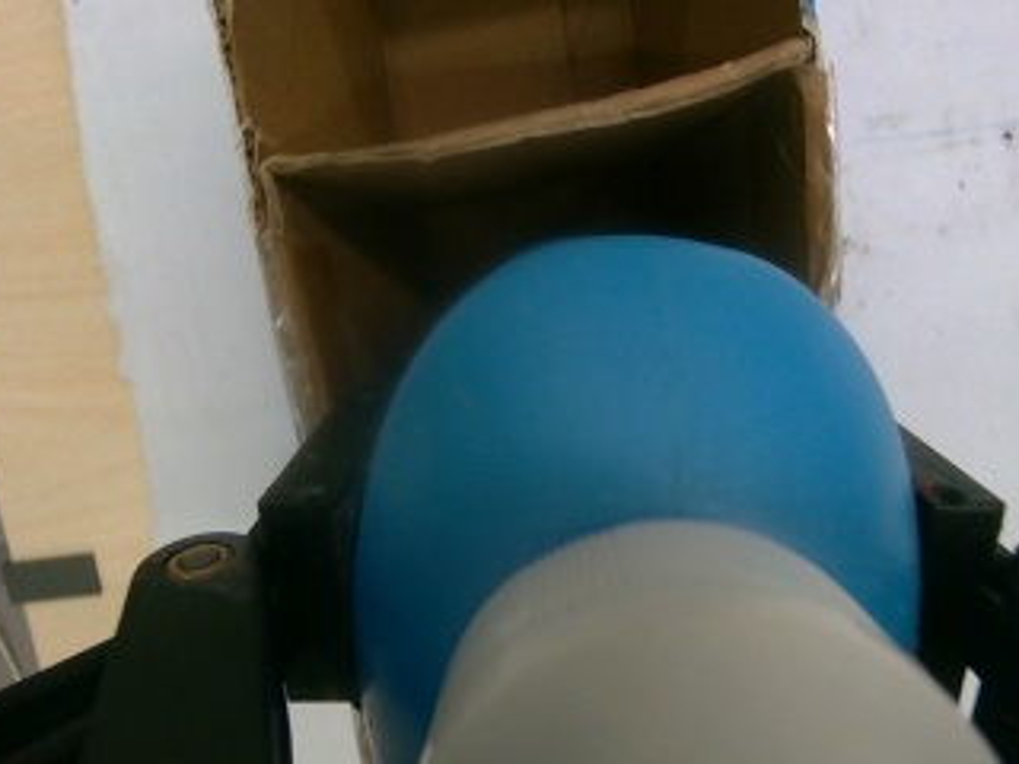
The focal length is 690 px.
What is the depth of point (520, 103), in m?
0.271
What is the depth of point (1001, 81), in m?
0.276
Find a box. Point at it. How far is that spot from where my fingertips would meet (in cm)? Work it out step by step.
Where the fingertips would meet: at (591, 423), depth ≈ 11.2 cm
Box: at (654, 103), depth ≈ 12.0 cm
Ahead = object depth - fingertip depth = 12.0 - 11.2 = 0.8 cm
Right of the fingertips ≈ 1.2 cm
Down from the fingertips ≈ -5.5 cm
Straight-line distance = √(ahead² + right² + down²) = √(0.8² + 1.2² + (-5.5)²) = 5.7 cm
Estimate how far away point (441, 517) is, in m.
0.072
